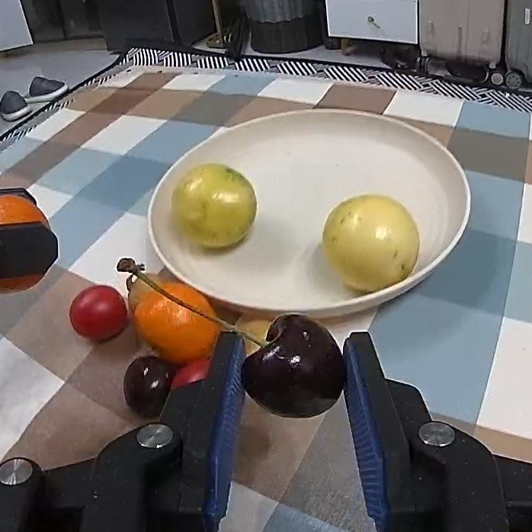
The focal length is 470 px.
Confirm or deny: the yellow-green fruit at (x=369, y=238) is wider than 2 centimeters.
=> yes
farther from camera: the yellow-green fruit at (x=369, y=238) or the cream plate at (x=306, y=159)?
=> the cream plate
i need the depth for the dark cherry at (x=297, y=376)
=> 11.2 centimeters
